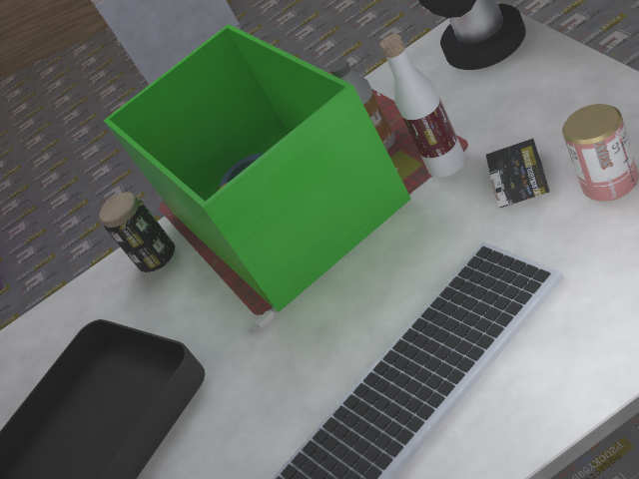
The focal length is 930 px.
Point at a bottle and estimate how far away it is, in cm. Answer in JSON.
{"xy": [422, 112], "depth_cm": 130.4}
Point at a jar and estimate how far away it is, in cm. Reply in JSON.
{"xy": [137, 232], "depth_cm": 147.6}
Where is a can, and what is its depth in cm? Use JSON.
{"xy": [600, 152], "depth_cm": 115.2}
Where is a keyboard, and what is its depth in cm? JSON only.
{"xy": [425, 369], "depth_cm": 112.8}
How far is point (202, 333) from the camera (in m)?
1.377
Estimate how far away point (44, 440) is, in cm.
135.9
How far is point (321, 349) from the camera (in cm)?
125.0
